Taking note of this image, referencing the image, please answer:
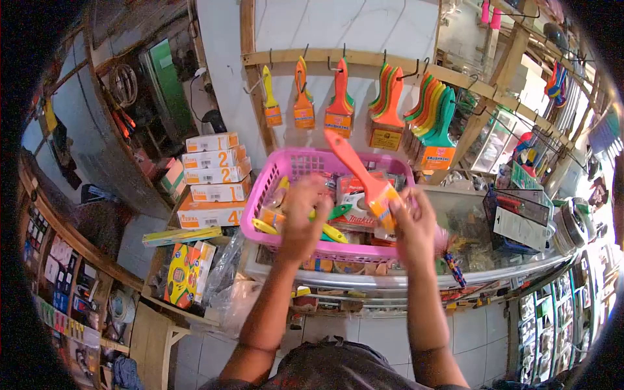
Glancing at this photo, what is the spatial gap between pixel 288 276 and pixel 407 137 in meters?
0.430

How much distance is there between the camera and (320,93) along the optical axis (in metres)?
0.539

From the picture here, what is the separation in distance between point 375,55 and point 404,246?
1.484 ft

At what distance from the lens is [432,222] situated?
0.283m

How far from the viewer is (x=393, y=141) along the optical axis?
16.58 inches

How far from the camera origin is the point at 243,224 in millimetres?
430

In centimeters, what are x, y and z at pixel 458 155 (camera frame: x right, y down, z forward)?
(52.8, -17.1, 63.2)

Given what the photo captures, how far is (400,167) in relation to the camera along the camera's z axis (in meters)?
0.554

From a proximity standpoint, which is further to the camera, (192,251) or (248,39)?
(192,251)

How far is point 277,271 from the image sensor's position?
0.317 meters

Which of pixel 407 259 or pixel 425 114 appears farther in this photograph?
pixel 425 114

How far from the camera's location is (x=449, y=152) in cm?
40.8

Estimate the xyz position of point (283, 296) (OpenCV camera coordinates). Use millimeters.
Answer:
(-70, 171, 320)

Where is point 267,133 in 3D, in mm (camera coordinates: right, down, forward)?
(-194, -229, 654)

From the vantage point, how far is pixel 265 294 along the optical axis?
32.8cm

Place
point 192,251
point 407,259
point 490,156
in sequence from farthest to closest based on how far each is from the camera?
point 490,156 > point 192,251 > point 407,259

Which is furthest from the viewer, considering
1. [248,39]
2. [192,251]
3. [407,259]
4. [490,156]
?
[490,156]

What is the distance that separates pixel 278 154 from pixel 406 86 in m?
0.439

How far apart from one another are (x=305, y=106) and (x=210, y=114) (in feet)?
1.560

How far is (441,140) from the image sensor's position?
386mm

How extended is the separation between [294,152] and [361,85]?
0.293 m

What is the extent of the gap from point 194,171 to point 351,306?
1.077 meters

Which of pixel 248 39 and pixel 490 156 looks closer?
pixel 248 39
